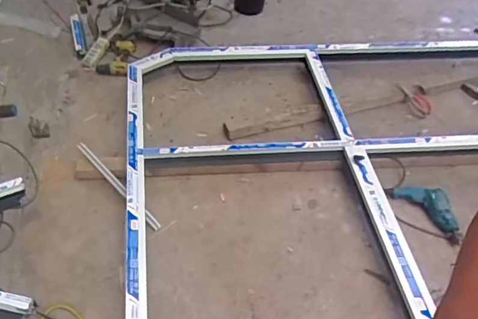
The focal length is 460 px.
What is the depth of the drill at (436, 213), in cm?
141.4
